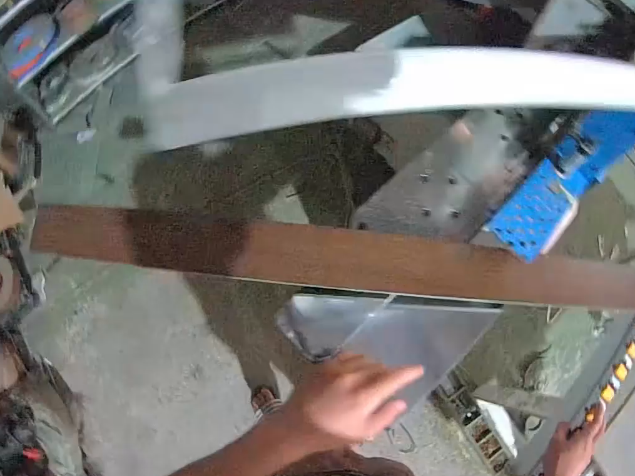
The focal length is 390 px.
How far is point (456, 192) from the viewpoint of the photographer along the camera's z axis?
57.3 cm

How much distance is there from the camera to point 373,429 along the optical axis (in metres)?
0.35

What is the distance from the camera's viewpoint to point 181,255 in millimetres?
498

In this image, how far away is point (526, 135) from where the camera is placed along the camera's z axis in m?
0.61

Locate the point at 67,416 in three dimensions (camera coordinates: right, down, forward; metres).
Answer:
(-1.004, 0.675, 1.161)

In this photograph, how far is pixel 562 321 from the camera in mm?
1399

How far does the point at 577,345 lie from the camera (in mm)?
1360

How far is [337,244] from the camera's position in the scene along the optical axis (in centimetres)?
53.9

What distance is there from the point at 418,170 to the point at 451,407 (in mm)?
1084

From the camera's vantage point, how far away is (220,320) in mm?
1430

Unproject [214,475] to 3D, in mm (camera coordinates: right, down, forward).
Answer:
(-113, 246, 339)

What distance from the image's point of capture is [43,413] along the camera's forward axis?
1.10 meters

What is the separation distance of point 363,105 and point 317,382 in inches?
11.54

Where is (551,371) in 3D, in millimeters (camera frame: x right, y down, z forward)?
(965, 545, 1319)
